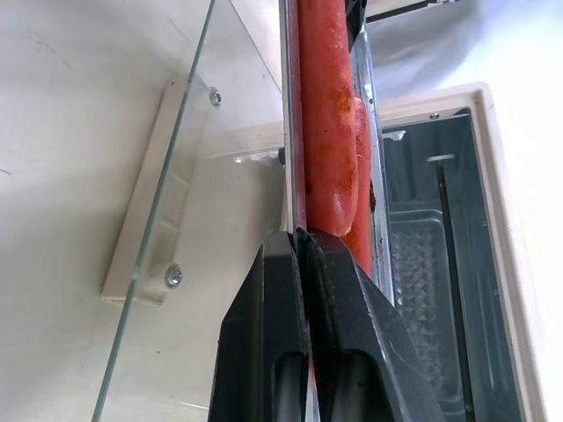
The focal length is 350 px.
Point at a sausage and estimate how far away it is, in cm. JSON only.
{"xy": [327, 88], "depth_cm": 10.2}
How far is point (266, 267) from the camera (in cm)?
7.3
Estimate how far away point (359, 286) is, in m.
0.067
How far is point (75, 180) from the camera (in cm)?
16.9
